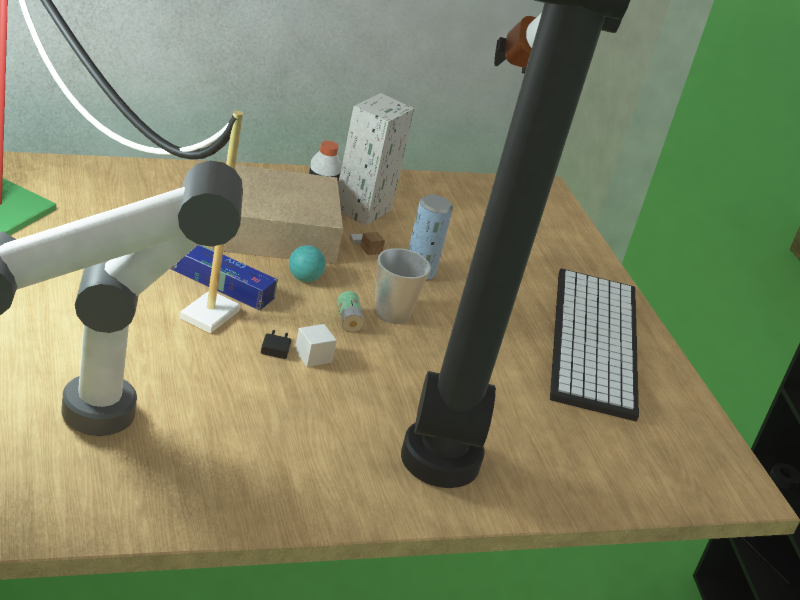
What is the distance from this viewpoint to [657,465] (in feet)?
5.865

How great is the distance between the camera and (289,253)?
6.656 ft

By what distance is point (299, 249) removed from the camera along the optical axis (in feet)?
6.453

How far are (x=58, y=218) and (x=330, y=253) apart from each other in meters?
0.427

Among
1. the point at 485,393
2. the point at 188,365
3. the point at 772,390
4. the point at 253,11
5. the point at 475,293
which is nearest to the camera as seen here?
the point at 475,293

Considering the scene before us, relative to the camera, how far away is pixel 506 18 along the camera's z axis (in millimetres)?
2389

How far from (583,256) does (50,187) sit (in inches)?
35.54

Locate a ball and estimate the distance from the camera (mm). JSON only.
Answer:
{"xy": [307, 263], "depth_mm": 1954}

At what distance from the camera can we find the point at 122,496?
5.035 feet

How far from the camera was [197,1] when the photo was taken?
2214 mm

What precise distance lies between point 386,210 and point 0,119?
65.9 centimetres

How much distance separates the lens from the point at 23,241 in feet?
4.760

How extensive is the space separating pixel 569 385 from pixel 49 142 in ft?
3.454

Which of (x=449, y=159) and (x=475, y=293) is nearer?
(x=475, y=293)

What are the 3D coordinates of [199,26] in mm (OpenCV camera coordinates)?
(-350, -478, 2242)

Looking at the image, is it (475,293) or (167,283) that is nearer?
(475,293)

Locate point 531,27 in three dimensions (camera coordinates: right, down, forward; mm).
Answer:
(188, -389, 1830)

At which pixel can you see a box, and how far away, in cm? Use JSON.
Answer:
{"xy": [373, 157], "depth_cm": 210.2}

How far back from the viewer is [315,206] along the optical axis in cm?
205.1
